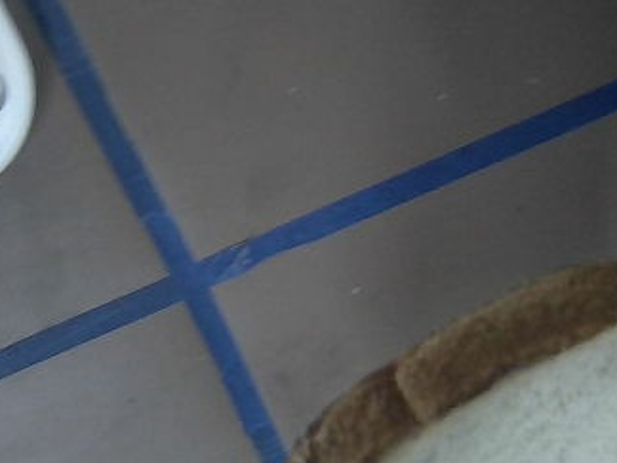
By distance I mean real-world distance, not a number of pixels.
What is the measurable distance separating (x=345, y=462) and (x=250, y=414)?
0.547ft

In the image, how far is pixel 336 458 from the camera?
0.509 ft

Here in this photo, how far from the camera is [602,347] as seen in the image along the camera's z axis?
16.8cm

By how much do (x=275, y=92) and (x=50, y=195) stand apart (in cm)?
7.9

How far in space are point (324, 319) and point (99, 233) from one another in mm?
83

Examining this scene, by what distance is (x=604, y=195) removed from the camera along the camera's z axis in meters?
0.310

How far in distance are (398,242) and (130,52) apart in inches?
4.28

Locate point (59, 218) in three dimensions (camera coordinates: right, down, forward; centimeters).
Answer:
(-8.1, -0.4, 28.5)

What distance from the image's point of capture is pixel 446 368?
0.523ft

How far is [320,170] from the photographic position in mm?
293

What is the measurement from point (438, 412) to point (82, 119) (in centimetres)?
16.8

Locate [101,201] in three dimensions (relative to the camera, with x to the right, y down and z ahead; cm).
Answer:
(-6.7, -1.0, 28.5)

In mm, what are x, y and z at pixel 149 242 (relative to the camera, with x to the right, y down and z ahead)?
(-53, 4, 292)

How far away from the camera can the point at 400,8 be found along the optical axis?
0.282 metres

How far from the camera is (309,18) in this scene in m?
0.279

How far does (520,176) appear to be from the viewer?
0.304 m

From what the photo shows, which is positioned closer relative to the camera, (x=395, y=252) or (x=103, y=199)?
(x=103, y=199)

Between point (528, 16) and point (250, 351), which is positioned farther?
point (250, 351)

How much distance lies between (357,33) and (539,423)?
152mm

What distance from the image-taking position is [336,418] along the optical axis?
0.530ft

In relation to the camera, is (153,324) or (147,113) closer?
(147,113)
